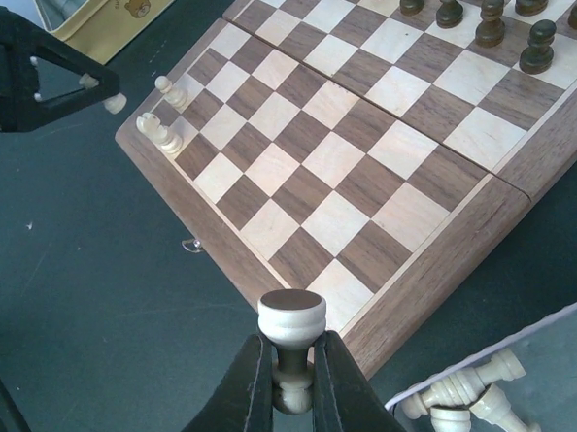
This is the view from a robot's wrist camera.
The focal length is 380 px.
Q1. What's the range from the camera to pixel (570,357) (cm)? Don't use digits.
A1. Eighteen centimetres

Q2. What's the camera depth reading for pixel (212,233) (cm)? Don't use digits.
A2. Twenty-six centimetres

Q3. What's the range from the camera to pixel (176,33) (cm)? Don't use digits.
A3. Forty centimetres

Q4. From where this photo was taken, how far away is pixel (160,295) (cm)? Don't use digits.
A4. Twenty-nine centimetres

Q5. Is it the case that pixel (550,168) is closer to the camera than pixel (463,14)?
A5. Yes

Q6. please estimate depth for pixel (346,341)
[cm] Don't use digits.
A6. Twenty centimetres

